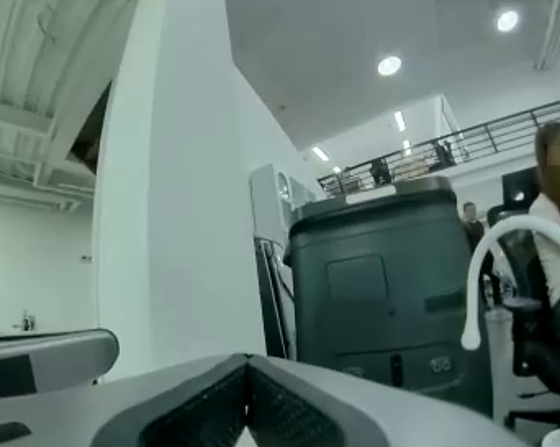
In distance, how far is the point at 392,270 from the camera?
0.533 m

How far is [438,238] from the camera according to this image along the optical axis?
1.678ft

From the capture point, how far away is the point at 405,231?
53.4cm

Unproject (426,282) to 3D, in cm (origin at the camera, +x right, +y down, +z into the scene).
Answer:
(32.5, 12.5, 50.5)

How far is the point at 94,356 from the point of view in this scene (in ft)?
0.318

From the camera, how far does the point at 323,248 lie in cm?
59.3

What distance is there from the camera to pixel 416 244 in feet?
1.717

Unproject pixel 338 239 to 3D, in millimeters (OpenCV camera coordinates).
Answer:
(138, 38, 582)

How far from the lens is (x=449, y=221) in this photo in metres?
0.509

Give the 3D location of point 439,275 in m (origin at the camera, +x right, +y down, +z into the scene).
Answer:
(0.352, 0.110, 0.498)

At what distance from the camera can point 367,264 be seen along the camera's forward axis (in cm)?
55.3

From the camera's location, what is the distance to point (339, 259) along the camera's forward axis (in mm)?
577
